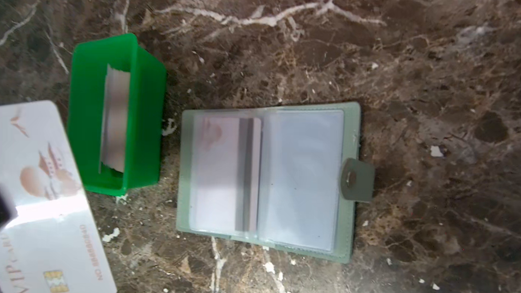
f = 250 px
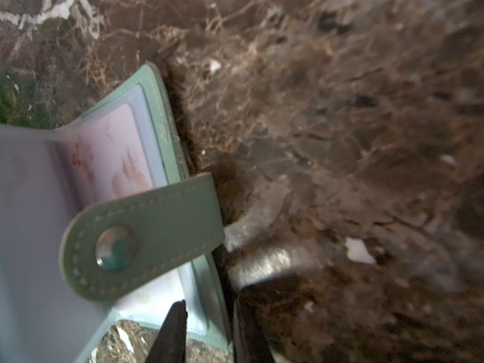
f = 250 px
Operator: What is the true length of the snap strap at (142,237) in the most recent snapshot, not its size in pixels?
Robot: 49 mm
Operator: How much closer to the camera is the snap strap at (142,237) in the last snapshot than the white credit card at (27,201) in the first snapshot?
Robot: 40 mm
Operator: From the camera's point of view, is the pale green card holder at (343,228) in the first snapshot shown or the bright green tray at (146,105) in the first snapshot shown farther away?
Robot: the bright green tray
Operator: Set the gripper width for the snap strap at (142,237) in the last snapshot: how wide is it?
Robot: 23 mm
